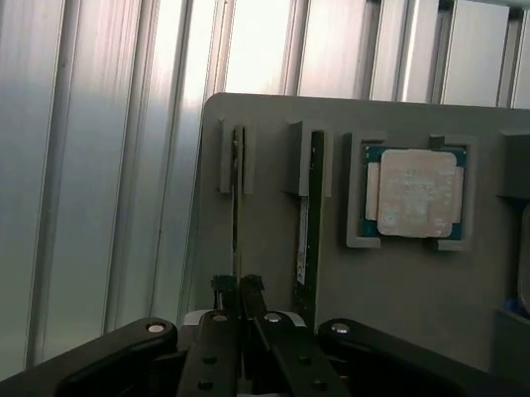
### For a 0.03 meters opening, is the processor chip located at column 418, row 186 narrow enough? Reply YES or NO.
NO

